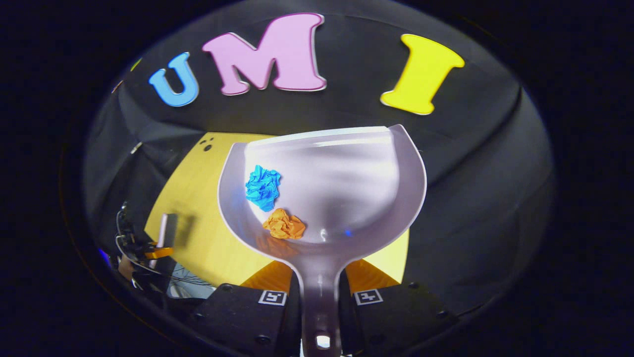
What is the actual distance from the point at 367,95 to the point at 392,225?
374 mm

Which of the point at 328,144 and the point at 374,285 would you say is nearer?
the point at 374,285

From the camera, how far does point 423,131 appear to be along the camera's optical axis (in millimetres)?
369

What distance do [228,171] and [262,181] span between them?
0.043 metres

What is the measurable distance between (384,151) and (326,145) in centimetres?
6.8

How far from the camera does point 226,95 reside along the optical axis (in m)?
0.430

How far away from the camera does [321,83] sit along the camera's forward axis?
0.344 m

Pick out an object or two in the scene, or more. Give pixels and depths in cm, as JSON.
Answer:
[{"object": "tabletop", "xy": [193, 218], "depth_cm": 45.4}, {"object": "dustpan", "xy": [337, 188], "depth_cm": 17.0}]

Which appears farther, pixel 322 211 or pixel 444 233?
pixel 444 233

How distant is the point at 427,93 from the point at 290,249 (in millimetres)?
422

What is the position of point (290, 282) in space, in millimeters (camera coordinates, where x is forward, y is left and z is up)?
(84, 18, -75)

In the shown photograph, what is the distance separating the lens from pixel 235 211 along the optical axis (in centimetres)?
14.4

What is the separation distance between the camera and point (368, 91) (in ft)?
1.073

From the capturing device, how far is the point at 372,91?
0.321 meters

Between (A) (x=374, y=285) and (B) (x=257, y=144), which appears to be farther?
(B) (x=257, y=144)

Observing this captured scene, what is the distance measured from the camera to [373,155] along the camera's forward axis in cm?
17.0

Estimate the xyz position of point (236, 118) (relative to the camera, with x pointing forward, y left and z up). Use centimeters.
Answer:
(57.5, 35.8, 31.5)

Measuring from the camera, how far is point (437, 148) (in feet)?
1.317
